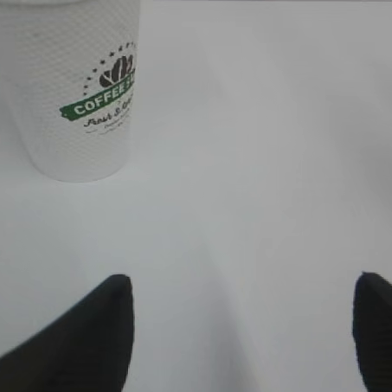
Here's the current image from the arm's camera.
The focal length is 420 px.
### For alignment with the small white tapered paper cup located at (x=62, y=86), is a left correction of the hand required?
yes

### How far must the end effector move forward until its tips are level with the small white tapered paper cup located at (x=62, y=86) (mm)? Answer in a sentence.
To be level with the small white tapered paper cup located at (x=62, y=86), the gripper must still advance 95 mm.

